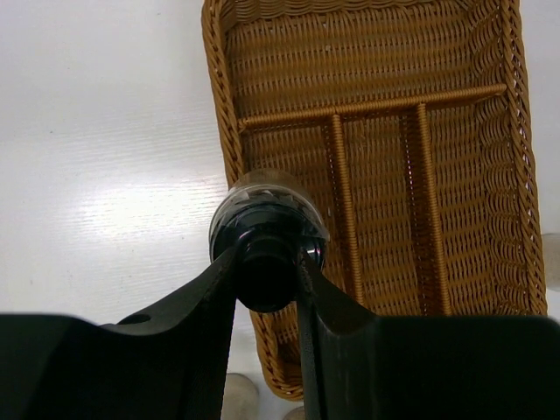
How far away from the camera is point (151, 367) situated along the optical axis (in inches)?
2.08

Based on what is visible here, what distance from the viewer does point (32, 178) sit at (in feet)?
1.149

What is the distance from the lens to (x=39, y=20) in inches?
13.38

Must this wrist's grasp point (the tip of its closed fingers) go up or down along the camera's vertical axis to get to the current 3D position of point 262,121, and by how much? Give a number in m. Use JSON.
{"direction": "up", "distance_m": 0.098}

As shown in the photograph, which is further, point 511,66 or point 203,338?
point 511,66

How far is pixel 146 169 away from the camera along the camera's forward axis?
0.359 metres

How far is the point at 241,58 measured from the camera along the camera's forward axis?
0.349 meters

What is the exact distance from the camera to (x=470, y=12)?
357 mm

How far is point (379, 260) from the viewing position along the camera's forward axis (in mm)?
382

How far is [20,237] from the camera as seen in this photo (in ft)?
1.160

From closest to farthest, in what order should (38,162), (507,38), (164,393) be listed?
1. (164,393)
2. (507,38)
3. (38,162)

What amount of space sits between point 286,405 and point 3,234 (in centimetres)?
35.8

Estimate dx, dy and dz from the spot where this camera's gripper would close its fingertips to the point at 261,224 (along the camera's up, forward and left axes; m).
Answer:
(0.012, 0.004, 0.002)

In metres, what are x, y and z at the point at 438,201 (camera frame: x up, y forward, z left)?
(0.013, 0.382, -0.177)

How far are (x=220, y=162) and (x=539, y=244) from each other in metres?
0.333

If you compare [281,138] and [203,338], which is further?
[281,138]

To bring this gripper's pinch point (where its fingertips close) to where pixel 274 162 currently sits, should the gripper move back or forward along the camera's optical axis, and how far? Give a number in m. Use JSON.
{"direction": "forward", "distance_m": 0.214}

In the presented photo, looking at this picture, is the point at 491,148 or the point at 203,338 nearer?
the point at 203,338

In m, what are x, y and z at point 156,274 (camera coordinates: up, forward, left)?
(-0.066, 0.369, 0.133)

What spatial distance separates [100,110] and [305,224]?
0.296 meters

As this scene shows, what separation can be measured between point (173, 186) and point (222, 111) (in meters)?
0.107

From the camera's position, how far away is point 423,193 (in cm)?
34.2

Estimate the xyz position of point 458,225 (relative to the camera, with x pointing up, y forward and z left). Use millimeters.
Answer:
(-14, 386, -201)

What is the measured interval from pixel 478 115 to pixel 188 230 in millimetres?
339

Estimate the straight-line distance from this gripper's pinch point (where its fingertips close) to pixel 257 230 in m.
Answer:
0.010

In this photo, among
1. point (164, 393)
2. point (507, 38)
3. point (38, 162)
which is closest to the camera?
point (164, 393)

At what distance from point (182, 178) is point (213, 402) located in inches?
11.81
